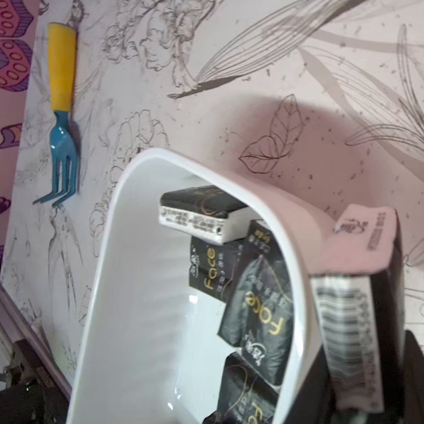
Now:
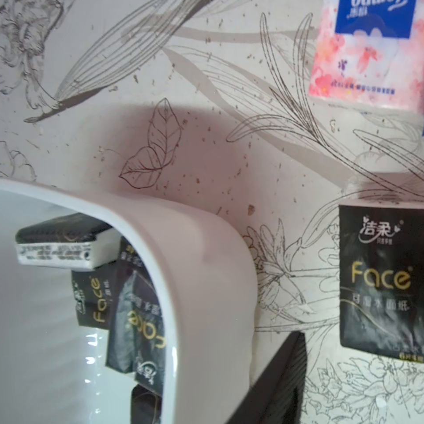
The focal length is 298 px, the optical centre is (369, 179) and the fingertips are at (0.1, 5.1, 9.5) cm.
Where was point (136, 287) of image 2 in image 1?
[260, 271]
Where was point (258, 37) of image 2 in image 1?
[394, 48]
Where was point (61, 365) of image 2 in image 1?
[167, 316]
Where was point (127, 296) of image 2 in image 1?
[249, 277]
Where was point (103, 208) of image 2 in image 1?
[249, 193]
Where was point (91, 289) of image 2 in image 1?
[206, 257]
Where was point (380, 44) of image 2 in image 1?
out of view
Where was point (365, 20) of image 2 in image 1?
out of view
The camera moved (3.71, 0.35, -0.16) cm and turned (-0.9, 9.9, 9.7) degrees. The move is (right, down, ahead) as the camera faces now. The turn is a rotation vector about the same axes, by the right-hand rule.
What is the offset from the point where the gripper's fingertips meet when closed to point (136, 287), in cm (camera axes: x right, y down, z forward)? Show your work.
Same point in image 1: (260, 271)
Lens distortion: small
Corrected for the turn = (260, 271) rotated by (0.9, -9.9, -9.7) degrees = (217, 296)
Shift in x = 217 - 136 = 81 px
Pixels from centre = 217 - 369 = -152 px
Depth = (focal length * move right - pixels from centre * move ahead) / shift = (298 * 3.71 - (-152) * (-0.16)) / 81 = (1105.58 - 24.32) / 81 = 1081.26 / 81 = 13.3 cm
Right of the camera ~ -10.4 cm
Down from the camera ~ 4.5 cm
From the fingertips = (right, down, depth) - fingertips = (-10.4, 4.5, 13.3) - (0.1, 5.1, 9.5) = (-10.5, -0.6, 3.8) cm
Between the fingers? no
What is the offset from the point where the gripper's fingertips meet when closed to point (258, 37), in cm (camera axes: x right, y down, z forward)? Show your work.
Same point in image 1: (394, 48)
Lens distortion: small
Corrected for the turn = (394, 48) rotated by (0.9, -9.9, -9.7) degrees = (319, 43)
Shift in x = 319 - 258 = 61 px
Pixels from centre = 319 - 369 = -50 px
Depth = (focal length * move right - pixels from centre * move ahead) / shift = (298 * 3.71 - (-50) * (-0.16)) / 61 = (1105.58 - 8) / 61 = 1097.58 / 61 = 18.0 cm
Right of the camera ~ -6.7 cm
Down from the camera ~ -8.0 cm
From the fingertips = (right, down, depth) - fingertips = (-6.7, -8.0, 18.0) - (0.1, 5.1, 9.5) = (-6.8, -13.1, 8.5) cm
Between the fingers? no
